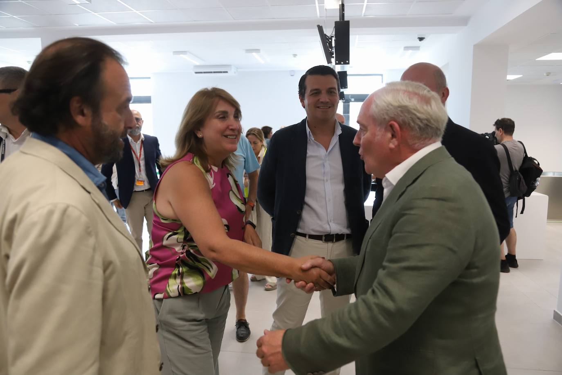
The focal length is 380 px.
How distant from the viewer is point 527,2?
481 cm

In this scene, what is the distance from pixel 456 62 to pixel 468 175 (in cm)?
739

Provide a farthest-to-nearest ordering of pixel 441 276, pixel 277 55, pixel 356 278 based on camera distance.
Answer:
pixel 277 55
pixel 356 278
pixel 441 276

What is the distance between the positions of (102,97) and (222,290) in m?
1.02

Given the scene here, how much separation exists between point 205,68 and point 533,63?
8395 mm

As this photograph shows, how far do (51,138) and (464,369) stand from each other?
1.16 metres

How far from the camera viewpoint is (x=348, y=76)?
12945 millimetres

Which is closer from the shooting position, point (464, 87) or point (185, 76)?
point (464, 87)

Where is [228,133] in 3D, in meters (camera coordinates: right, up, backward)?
(-0.22, 0.23, -1.61)

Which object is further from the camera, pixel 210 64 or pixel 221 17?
pixel 210 64

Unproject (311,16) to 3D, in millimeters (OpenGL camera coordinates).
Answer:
(547, 3022, -6766)

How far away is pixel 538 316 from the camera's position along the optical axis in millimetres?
3393

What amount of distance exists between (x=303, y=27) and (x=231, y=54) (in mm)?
3127

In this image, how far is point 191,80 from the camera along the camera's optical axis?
40.1ft

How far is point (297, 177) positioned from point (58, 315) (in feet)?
5.27

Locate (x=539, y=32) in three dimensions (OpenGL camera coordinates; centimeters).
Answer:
(401, 240, -592)

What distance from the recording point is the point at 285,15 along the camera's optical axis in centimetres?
666

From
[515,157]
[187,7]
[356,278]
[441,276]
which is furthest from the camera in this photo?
[187,7]

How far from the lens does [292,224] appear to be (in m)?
2.18

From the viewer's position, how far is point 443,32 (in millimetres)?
7207

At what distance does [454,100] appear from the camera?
7.43m

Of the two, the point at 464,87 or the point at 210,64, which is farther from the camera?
the point at 210,64

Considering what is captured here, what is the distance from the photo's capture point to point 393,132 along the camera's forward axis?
1082 mm
